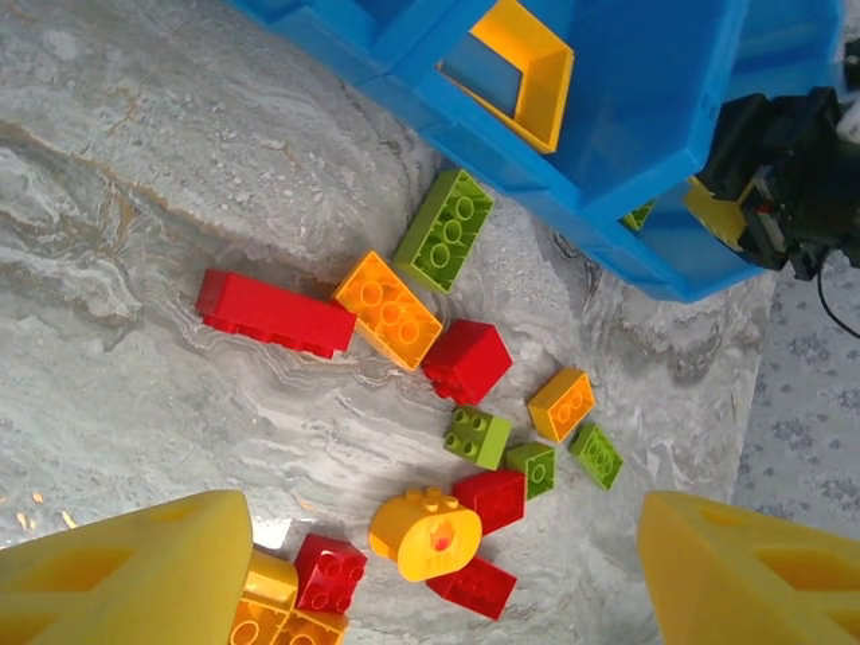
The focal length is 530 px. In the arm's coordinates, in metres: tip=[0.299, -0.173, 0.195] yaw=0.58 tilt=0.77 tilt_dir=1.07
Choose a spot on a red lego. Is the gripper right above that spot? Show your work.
Red lego: at (237, 303)
Where the gripper would land: (177, 367)
Offset right in the picture: about 0.017 m
Offset up in the picture: about 0.030 m
Picture right, in the arm's axes = (cos(yaw), sin(yaw)) = (cos(0.58), sin(0.58)) = (0.836, 0.548)
Picture up, in the arm's axes = (-sin(yaw), cos(yaw)) = (-0.548, 0.836)
Move = offset right * picture right + offset up * picture up = 0.017 * (0.836, 0.548) + 0.030 * (-0.548, 0.836) = (-0.002, 0.034) m
Goal = tip + move = (0.299, -0.173) + (-0.002, 0.034) = (0.297, -0.139) m
Length of the move = sqrt((-0.002)^2 + 0.034^2) = 0.034 m
Lined up (within 0.02 m)? 0.034 >= 0.02, so no
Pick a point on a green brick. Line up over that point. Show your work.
Green brick: at (440, 238)
Where the gripper would land: (177, 367)
Offset right in the picture: about 0.134 m
Offset up in the picture: about 0.059 m
Picture right, in the arm's axes = (cos(yaw), sin(yaw)) = (cos(0.58), sin(0.58)) = (0.836, 0.548)
Picture up, in the arm's axes = (-sin(yaw), cos(yaw)) = (-0.548, 0.836)
Move = offset right * picture right + offset up * picture up = 0.134 * (0.836, 0.548) + 0.059 * (-0.548, 0.836) = (0.080, 0.123) m
Goal = tip + move = (0.299, -0.173) + (0.080, 0.123) = (0.379, -0.050) m
Length of the move = sqrt(0.080^2 + 0.123^2) = 0.147 m
Already lined up (within 0.02 m)? 0.147 >= 0.02, so no
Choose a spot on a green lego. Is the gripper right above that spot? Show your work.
Green lego: at (593, 449)
Where the gripper would land: (177, 367)
Offset right in the picture: about 0.307 m
Offset up in the picture: about -0.107 m
Picture right, in the arm's axes = (cos(yaw), sin(yaw)) = (cos(0.58), sin(0.58)) = (0.836, 0.548)
Picture up, in the arm's axes = (-sin(yaw), cos(yaw)) = (-0.548, 0.836)
Move = offset right * picture right + offset up * picture up = 0.307 * (0.836, 0.548) + (-0.107) * (-0.548, 0.836) = (0.315, 0.079) m
Goal = tip + move = (0.299, -0.173) + (0.315, 0.079) = (0.614, -0.094) m
Length of the move = sqrt(0.315^2 + 0.079^2) = 0.325 m
Lined up (within 0.02 m)? 0.325 >= 0.02, so no
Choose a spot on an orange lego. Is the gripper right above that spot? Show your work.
Orange lego: at (395, 323)
Where the gripper would land: (177, 367)
Offset right in the picture: about 0.103 m
Offset up in the picture: about 0.014 m
Picture right, in the arm's axes = (cos(yaw), sin(yaw)) = (cos(0.58), sin(0.58)) = (0.836, 0.548)
Picture up, in the arm's axes = (-sin(yaw), cos(yaw)) = (-0.548, 0.836)
Move = offset right * picture right + offset up * picture up = 0.103 * (0.836, 0.548) + 0.014 * (-0.548, 0.836) = (0.078, 0.068) m
Goal = tip + move = (0.299, -0.173) + (0.078, 0.068) = (0.377, -0.105) m
Length of the move = sqrt(0.078^2 + 0.068^2) = 0.103 m
Lined up (within 0.02 m)? 0.103 >= 0.02, so no
